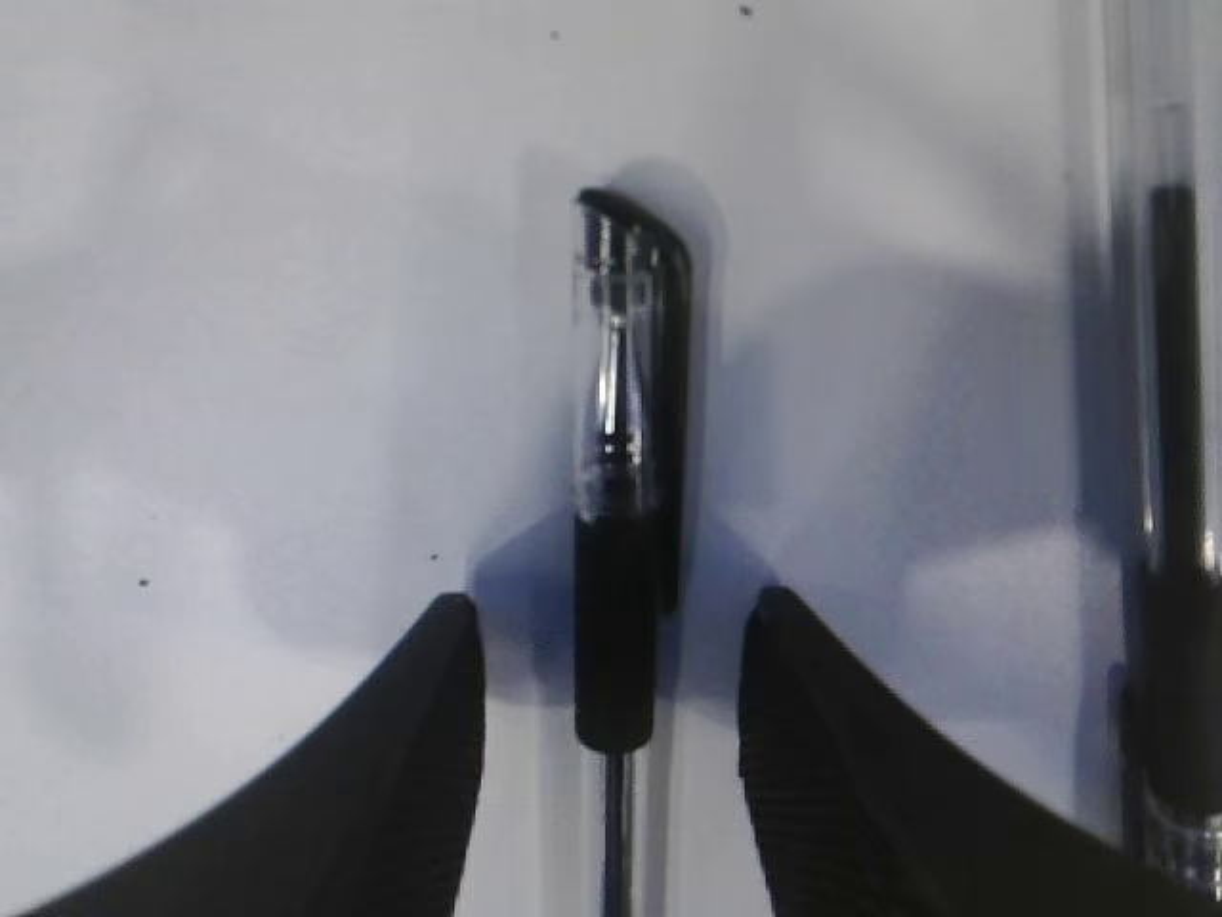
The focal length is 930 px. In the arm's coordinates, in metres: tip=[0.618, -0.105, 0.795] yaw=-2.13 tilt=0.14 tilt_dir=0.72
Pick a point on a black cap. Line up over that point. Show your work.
Black cap: pixel (619, 478)
Going straight down, the gripper lands at: (605, 619)
Gap right in the image ≈ 0.002 m
Gap up in the image ≈ 0.024 m
Image right, in the arm's axes = (cos(yaw), sin(yaw)) = (cos(-2.13), sin(-2.13)) = (-0.531, -0.848)
Image up, in the arm's axes = (-sin(yaw), cos(yaw)) = (0.848, -0.531)
Move = gap right × image right + gap up × image up = 0.002 × (-0.531, -0.848) + 0.024 × (0.848, -0.531) = (0.019, -0.014) m
Goal = tip + move = (0.618, -0.105) + (0.019, -0.014) = (0.637, -0.119) m
Length of the move = √(0.019² + (-0.014)²) = 0.024 m
Lined up before moving (within 0.02 m)? 0.024 ≥ 0.02, so no
